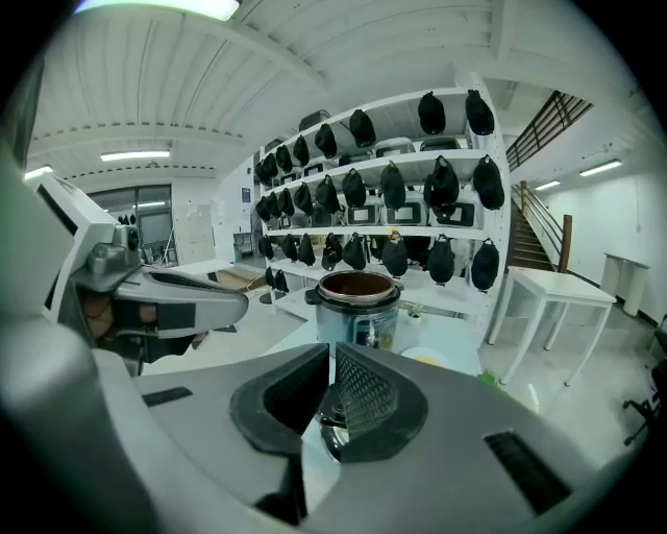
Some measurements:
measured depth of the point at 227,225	3.7 metres.
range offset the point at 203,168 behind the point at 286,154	1.8 metres.
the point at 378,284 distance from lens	0.5 metres.
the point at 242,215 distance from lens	4.1 metres.
